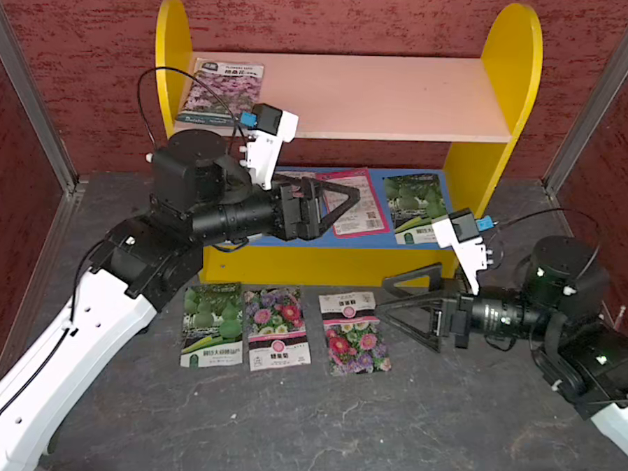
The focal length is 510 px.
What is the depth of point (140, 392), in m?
0.906
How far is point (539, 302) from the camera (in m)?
0.528
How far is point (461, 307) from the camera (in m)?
0.542
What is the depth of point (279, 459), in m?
0.831
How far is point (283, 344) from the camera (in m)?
0.957
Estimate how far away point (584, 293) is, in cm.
47.9
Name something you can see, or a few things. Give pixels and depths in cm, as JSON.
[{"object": "aster seed bag top", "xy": [277, 337], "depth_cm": 96.6}, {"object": "green gourd seed bag", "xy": [212, 335], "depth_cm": 96.8}]
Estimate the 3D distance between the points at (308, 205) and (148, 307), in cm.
18.9
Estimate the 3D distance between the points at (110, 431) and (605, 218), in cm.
106.5
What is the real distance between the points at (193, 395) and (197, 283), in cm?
23.1
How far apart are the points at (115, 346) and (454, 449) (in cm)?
63.2
